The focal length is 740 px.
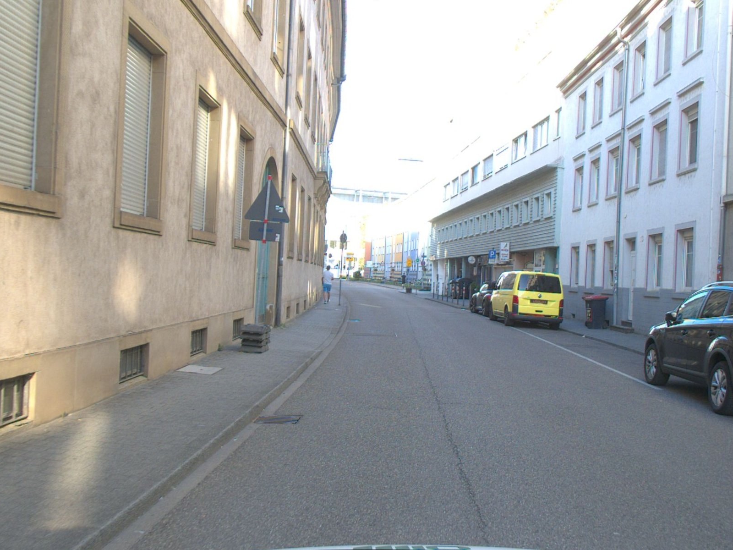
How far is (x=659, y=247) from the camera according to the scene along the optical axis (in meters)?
22.2

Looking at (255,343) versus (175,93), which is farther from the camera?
(255,343)

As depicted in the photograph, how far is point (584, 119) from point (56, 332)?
2737cm

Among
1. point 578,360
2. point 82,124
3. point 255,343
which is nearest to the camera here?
point 82,124

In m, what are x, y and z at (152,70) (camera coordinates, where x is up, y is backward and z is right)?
(2.49, -9.46, -2.73)

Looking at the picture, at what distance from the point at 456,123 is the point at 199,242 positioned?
167ft

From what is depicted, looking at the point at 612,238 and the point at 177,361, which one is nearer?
the point at 177,361

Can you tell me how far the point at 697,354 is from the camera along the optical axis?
1074 centimetres

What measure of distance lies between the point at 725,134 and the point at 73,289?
15.5m

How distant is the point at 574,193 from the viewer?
31004 mm

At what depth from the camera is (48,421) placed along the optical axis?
21.9 ft

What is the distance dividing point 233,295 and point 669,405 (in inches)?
310

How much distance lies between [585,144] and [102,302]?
2537 cm

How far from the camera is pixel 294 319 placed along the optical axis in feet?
69.1

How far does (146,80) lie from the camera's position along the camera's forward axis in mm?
9306

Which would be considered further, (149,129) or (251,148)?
(251,148)

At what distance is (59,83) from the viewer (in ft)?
21.7

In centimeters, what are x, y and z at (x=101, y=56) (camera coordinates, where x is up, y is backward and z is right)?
(210, -747, -267)

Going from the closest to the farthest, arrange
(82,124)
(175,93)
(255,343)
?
(82,124), (175,93), (255,343)

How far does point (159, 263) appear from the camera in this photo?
9.54m

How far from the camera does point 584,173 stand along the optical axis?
2963cm

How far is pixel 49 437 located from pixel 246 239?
910cm

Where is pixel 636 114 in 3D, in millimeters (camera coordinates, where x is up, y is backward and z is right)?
(4983, -24015, 8806)
